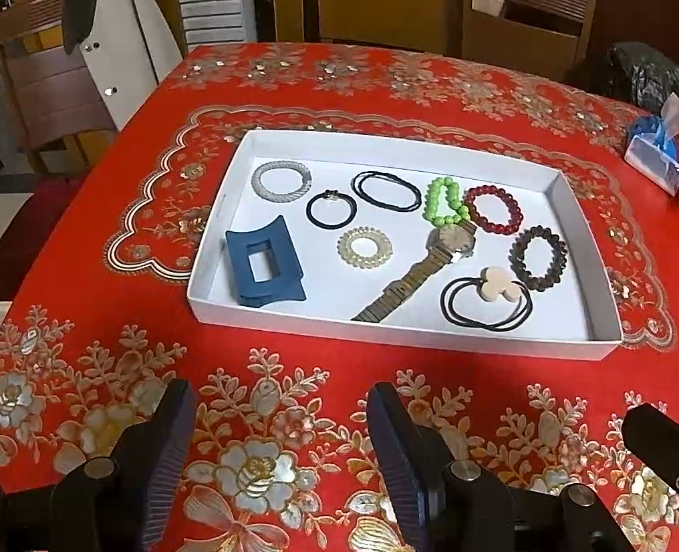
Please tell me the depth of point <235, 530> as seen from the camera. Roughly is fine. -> It's 207 millimeters away.
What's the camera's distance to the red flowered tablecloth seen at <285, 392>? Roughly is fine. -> Roughly 266 millimeters.
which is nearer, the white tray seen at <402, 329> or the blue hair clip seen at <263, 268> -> The white tray is nearer the lens.
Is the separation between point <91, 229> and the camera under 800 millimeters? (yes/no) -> Yes
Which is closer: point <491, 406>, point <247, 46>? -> Should be point <491, 406>.
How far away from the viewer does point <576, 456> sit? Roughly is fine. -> Close to 247 millimeters.
